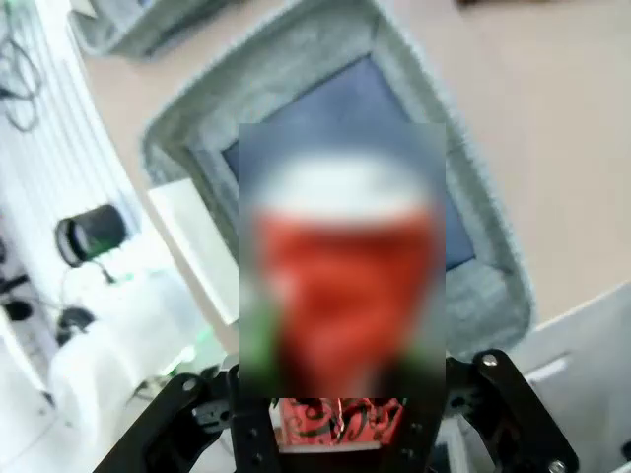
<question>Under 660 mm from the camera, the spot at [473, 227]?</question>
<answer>yep</answer>
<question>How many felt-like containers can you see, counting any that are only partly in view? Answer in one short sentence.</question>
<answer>There are two felt-like containers in view.</answer>
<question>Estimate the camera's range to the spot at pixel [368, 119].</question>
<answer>301 mm</answer>
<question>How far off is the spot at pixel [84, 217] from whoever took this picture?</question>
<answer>485 mm</answer>
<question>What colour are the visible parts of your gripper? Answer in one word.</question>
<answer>Black</answer>
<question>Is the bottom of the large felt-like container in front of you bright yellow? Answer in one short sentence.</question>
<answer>No, the bottom of the container is dark blue, not bright yellow.</answer>
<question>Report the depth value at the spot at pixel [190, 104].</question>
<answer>261 mm</answer>
